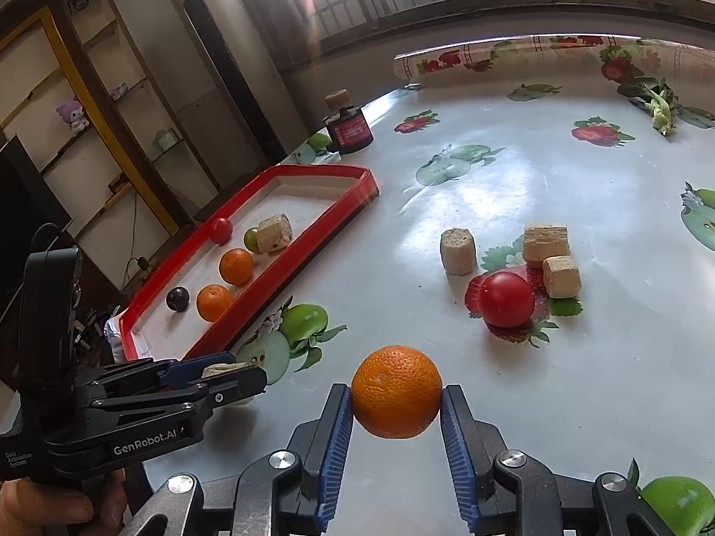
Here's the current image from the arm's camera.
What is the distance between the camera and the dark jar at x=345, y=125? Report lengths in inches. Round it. Roughly 17 in.
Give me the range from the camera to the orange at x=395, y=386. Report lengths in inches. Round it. The orange at x=395, y=386 sits about 4 in away.
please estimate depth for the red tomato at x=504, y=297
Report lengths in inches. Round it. I'd estimate 7 in.
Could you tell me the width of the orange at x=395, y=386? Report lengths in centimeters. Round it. Just about 3 cm.
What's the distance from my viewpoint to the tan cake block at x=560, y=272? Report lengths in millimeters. I'd estimate 180 mm.
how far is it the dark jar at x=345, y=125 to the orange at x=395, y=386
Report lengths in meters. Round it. They're about 0.43 m apart.
